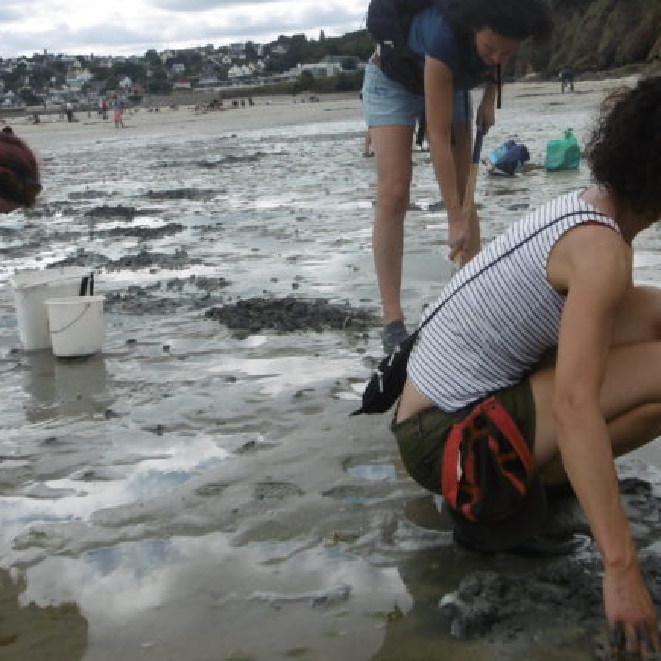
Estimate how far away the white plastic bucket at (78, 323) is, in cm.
477.7
